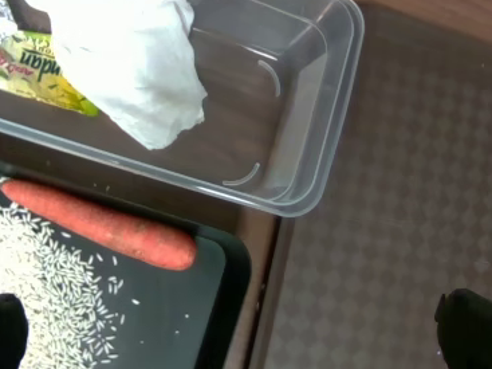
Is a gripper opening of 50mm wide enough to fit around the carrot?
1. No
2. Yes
2. Yes
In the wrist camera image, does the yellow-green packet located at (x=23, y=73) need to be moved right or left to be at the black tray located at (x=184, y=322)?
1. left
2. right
2. right
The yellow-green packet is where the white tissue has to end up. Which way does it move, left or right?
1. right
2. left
2. left
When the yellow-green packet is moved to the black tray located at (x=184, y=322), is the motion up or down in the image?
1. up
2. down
2. down
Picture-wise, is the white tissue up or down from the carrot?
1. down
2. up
2. up
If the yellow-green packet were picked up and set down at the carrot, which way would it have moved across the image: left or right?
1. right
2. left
1. right
